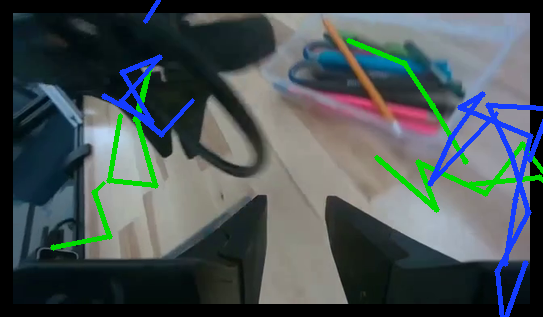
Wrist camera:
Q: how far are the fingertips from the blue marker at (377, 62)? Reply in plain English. 0.226 meters, roughly.
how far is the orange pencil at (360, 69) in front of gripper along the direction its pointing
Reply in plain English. Around 0.191 meters to go.
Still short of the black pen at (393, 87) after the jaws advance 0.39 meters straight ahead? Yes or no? No.
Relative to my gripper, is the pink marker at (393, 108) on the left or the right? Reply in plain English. Right!
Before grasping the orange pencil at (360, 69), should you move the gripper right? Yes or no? Yes.
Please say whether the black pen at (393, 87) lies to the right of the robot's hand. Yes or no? Yes.
